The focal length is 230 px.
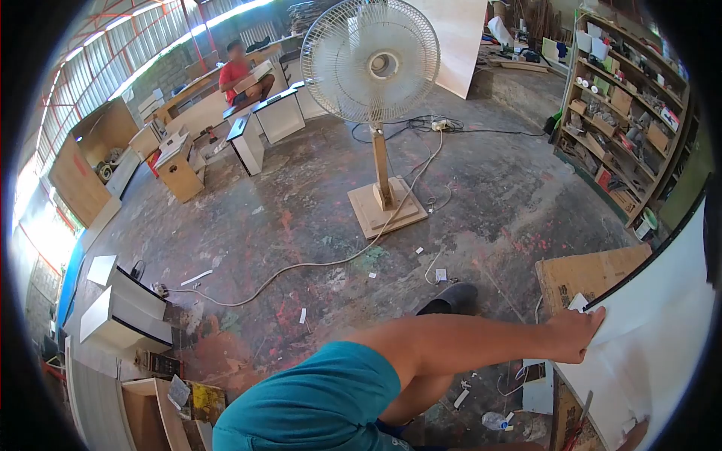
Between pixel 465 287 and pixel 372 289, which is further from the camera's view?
pixel 372 289

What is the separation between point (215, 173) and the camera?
1734 millimetres

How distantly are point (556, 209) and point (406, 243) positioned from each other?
0.911 meters

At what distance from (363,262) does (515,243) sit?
2.363 ft

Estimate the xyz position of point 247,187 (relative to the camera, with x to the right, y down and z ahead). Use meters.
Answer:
(-0.875, -0.311, 1.509)

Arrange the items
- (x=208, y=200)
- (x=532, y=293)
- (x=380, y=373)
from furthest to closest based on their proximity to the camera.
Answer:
1. (x=208, y=200)
2. (x=532, y=293)
3. (x=380, y=373)

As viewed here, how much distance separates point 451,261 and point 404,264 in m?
0.207

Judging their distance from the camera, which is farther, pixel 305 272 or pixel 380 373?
pixel 305 272

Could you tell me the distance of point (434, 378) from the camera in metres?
0.308

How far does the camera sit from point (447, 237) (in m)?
1.024

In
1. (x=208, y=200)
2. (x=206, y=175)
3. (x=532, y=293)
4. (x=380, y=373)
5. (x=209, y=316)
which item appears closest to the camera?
(x=380, y=373)

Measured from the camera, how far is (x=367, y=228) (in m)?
1.104

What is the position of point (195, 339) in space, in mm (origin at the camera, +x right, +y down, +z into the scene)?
(-922, 580, 875)

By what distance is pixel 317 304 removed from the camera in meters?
0.928

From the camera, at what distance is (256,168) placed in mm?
1502

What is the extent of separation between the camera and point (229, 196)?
1495mm

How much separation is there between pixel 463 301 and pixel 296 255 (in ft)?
2.555

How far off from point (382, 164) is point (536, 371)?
1.058m

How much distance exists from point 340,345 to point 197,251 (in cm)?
145.7

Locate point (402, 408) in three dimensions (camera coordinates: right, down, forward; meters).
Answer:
(0.060, 0.308, 0.310)

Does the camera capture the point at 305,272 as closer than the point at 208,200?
Yes

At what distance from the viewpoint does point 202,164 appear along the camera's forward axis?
5.976 feet

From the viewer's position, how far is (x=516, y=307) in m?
0.753
